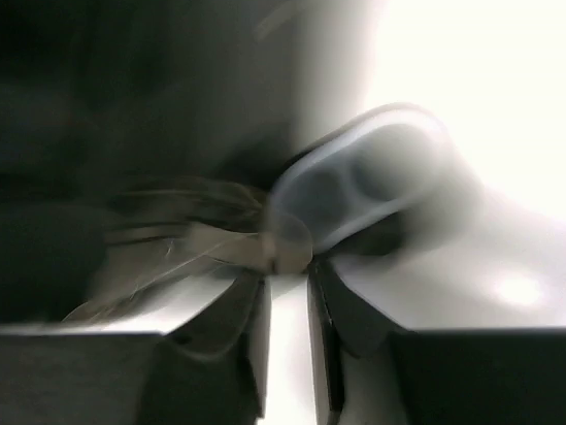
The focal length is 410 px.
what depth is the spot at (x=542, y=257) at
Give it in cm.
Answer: It's roughly 16.6 cm from the lens.
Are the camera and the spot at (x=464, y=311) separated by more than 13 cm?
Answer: yes
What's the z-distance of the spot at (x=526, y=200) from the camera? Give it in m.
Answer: Approximately 0.169 m.
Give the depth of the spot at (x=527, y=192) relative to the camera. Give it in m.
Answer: About 0.169 m from the camera.
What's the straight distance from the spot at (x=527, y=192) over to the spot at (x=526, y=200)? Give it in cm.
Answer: Roughly 0.4 cm.
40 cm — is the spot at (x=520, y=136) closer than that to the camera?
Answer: yes
